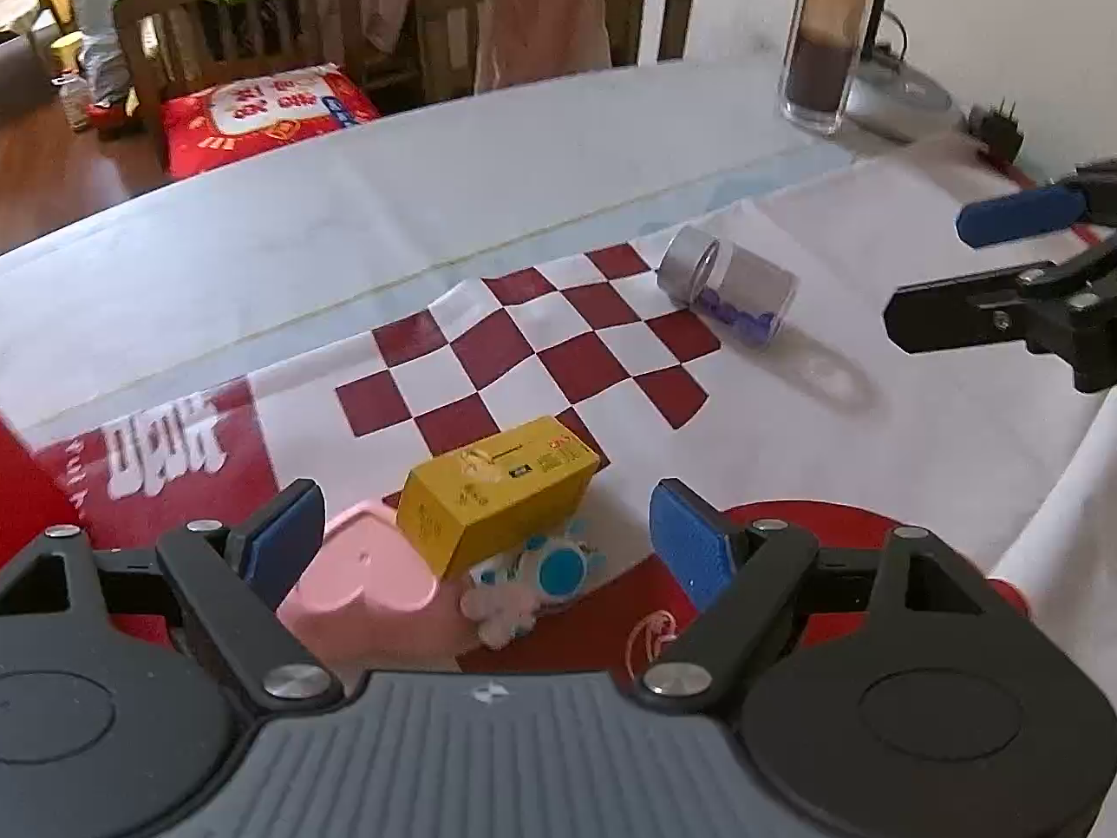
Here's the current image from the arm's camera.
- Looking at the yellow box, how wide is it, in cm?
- about 4.0 centimetres
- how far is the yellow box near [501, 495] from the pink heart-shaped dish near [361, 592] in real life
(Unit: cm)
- about 6.1 centimetres
